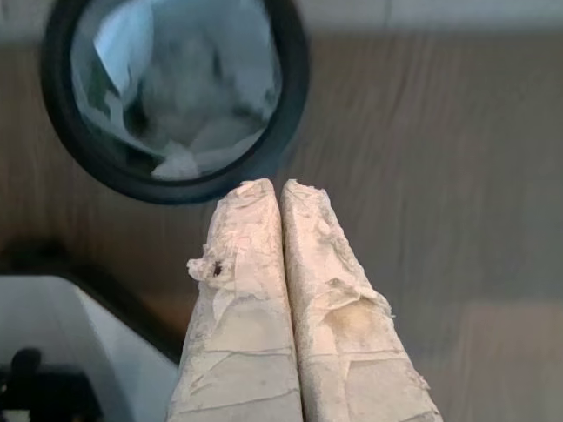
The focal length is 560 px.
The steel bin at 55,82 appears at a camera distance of 43.0 centimetres.
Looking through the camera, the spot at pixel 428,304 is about 79.1 centimetres away.
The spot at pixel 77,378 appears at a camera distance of 54.5 centimetres.
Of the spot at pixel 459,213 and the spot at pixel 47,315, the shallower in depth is the spot at pixel 47,315.
